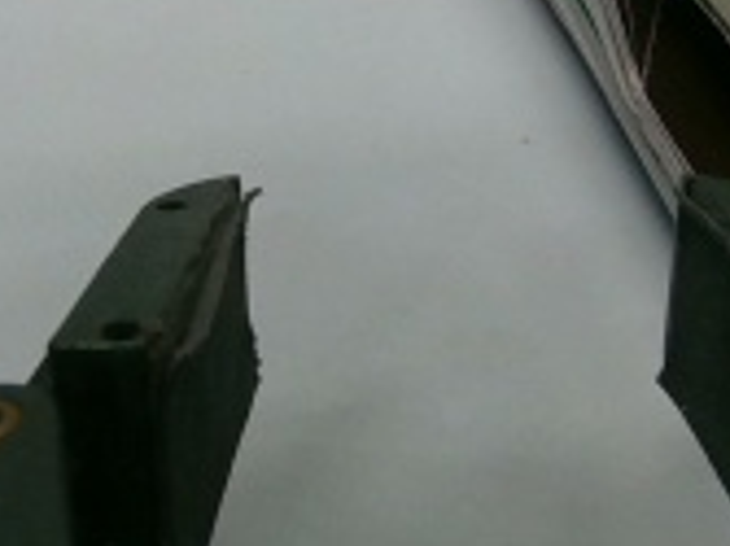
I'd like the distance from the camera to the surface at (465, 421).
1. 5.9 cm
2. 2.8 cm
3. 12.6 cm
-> 3.
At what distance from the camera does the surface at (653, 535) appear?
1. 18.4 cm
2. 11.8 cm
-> 2.
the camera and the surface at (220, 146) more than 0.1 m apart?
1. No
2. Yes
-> 2.
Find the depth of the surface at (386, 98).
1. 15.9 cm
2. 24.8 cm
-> 1.
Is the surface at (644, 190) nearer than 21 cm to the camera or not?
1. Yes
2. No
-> 1.
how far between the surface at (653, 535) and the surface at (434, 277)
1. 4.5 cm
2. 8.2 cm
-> 1.
